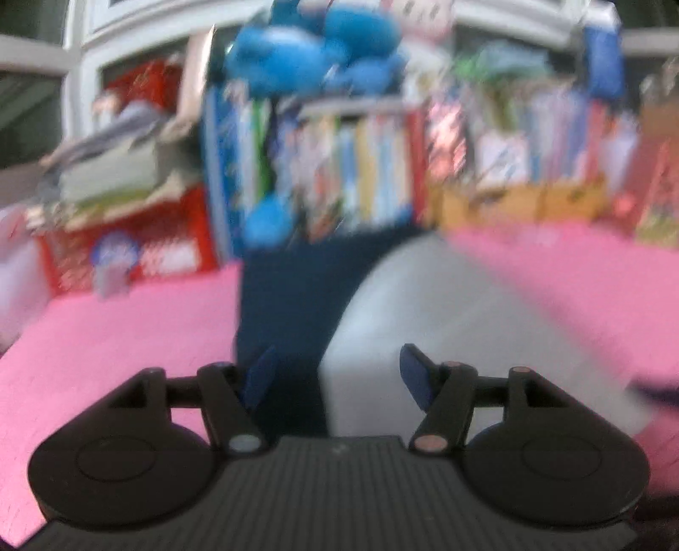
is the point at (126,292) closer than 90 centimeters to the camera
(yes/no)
yes
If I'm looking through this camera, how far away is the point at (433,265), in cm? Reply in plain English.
The camera is separated from the point at (433,265) by 25.3 centimeters.
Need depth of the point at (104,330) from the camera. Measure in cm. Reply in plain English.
The range from the camera to the point at (104,330) is 32.2 centimeters.
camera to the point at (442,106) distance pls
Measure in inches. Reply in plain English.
The point at (442,106) sits 19.8 inches from the camera.
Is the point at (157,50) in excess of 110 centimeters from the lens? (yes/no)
no
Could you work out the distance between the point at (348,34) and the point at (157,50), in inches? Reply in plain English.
distance from the point at (348,34) to the point at (157,50) is roughly 17.9 inches
